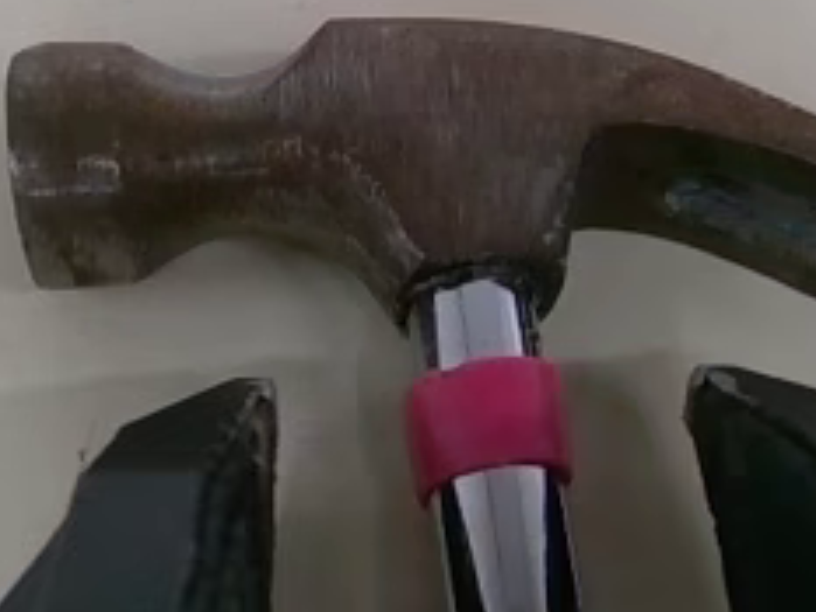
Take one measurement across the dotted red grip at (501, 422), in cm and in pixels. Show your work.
Actual span ≈ 1.1 cm
Edge pixels: (406, 439), (561, 412)
Apparent span = √((561 - 406)² + (439 - 412)²) = 157 px
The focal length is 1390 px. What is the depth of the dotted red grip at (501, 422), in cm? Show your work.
Depth = focal length × actual span / apparent span = 1390 × 1.1 / 157 = 9.7 cm
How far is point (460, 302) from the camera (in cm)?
9.8
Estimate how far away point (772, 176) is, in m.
0.105
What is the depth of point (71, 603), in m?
0.071
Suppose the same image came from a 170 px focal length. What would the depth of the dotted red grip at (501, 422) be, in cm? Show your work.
Depth = focal length × actual span / apparent span = 170 × 1.1 / 157 = 1.2 cm
